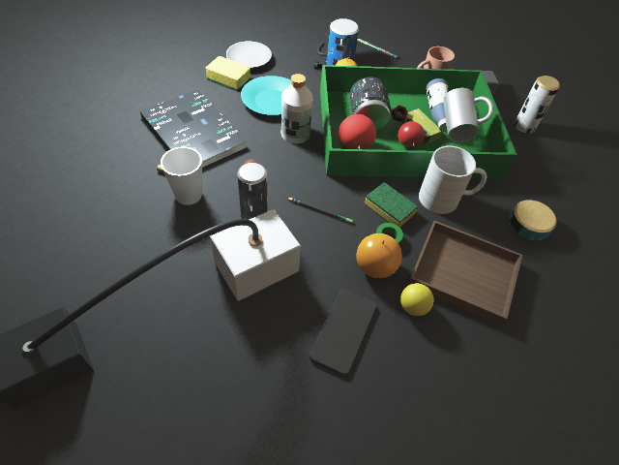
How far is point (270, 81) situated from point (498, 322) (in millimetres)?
784

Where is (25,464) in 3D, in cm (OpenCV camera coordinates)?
(-40.0, 32.7, 67.1)

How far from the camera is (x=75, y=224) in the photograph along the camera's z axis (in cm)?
92.5

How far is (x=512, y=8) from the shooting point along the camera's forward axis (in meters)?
1.543

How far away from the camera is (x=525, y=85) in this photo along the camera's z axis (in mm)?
1291

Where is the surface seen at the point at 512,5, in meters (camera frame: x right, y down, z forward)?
(0.662, -0.741, 1.555)

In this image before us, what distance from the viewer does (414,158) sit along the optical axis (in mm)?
1009

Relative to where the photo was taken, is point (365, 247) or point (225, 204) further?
point (225, 204)

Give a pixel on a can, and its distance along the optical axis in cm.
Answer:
[532, 220], 95.5 cm

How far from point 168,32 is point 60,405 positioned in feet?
3.383

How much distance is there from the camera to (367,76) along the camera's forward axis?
1.186 meters

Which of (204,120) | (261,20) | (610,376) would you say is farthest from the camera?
(261,20)

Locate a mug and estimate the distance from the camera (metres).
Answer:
(445, 186), 0.934 metres

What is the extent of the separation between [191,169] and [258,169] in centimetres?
18.4

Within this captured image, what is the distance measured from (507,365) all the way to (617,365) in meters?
0.194

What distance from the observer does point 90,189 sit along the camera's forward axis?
97.9 cm

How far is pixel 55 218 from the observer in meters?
0.930

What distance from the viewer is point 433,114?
111.8 cm

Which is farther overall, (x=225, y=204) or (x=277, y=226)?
(x=225, y=204)
